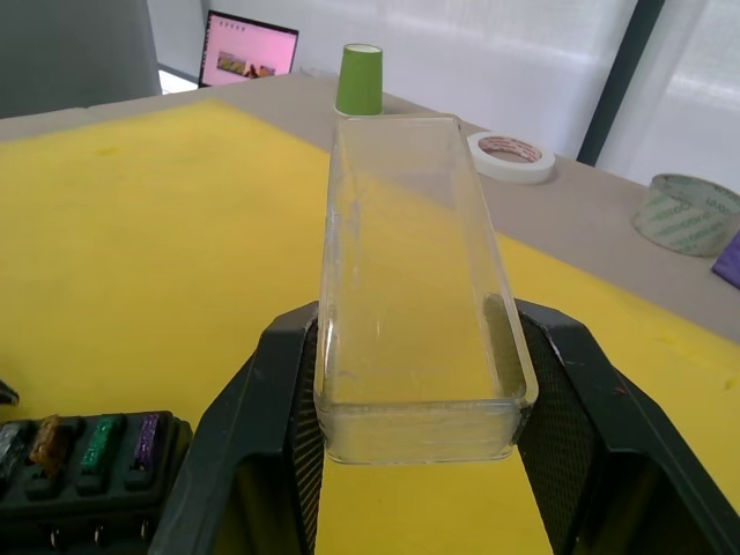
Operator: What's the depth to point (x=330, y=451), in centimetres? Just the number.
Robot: 8.1
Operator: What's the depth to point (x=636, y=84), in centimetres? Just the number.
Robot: 76.7
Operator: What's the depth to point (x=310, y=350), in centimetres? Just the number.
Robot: 7.6
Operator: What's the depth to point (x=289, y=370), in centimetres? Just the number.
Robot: 6.8
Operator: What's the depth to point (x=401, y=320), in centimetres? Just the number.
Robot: 9.2
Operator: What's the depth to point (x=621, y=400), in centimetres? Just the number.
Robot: 6.3
